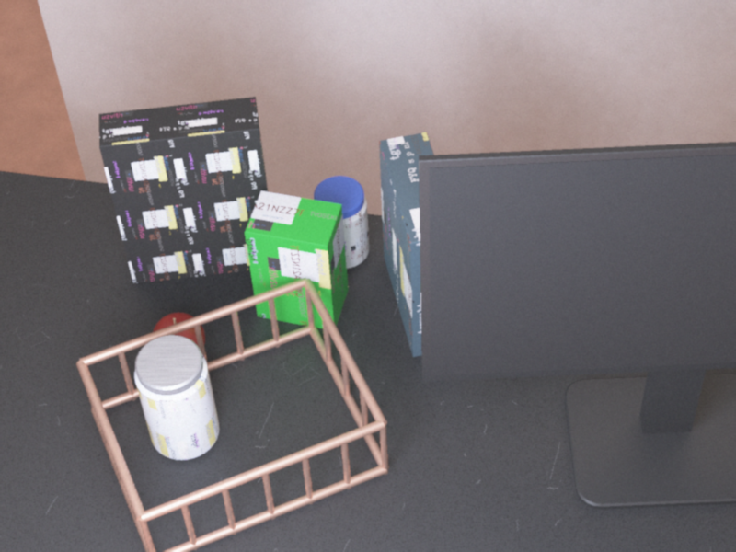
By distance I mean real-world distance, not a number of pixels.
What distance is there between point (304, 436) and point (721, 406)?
0.480m

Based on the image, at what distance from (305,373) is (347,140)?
2.158 ft

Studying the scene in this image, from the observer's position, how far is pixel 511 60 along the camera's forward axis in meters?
2.185

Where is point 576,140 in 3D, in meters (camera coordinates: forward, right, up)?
(2.287, 0.312, 0.203)

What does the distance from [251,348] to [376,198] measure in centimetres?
70.3

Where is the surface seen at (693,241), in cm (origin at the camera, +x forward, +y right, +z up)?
(144.9, 30.9, 3.3)

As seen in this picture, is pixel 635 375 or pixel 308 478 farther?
pixel 635 375

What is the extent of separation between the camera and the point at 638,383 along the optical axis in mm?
1772

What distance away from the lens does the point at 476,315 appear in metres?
1.531

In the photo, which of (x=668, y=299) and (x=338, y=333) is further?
(x=338, y=333)

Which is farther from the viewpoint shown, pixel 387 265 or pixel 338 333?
pixel 387 265

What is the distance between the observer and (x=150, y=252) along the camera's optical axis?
1.862 meters

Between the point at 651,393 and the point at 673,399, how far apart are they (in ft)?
0.097

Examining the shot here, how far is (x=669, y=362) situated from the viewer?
5.260 ft

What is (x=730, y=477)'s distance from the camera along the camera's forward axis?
1.689m

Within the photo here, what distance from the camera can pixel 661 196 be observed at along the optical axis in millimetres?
1397

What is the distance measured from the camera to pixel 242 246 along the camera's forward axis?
6.146 feet

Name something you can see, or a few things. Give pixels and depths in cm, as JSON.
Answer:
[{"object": "jar", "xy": [177, 396], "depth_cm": 164.3}]
